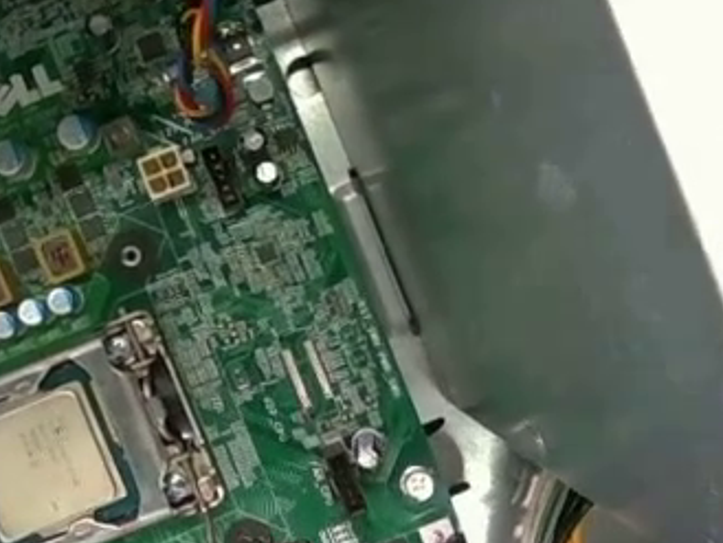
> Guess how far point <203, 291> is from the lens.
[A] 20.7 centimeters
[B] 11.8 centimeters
A
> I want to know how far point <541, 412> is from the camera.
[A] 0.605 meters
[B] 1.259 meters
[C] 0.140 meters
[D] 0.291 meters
C
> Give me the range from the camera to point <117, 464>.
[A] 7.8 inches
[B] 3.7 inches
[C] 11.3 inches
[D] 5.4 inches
A
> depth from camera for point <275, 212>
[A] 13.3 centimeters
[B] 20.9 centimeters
B
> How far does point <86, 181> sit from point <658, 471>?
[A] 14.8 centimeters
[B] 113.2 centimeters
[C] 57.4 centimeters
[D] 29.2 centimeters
A
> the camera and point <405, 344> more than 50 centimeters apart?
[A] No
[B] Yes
A
